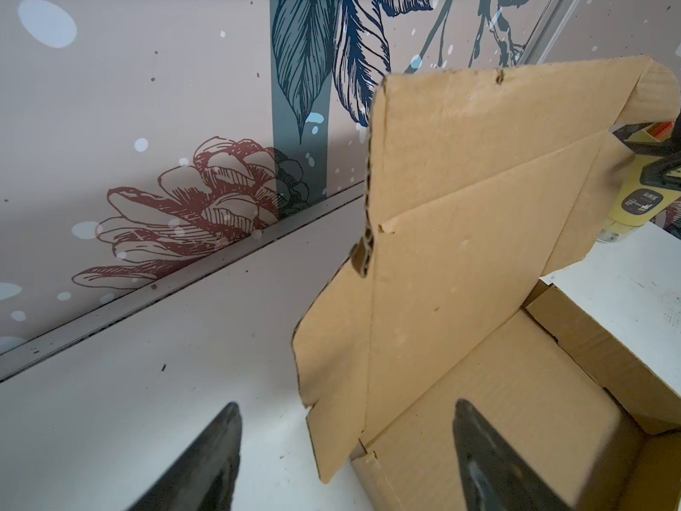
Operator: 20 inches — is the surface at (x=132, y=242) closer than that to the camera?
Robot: Yes
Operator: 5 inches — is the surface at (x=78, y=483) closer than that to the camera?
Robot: No
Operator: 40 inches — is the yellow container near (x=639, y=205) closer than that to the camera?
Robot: Yes
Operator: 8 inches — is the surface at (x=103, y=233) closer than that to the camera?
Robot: No
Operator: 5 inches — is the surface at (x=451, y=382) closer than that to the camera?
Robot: No
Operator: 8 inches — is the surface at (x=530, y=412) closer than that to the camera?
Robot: No
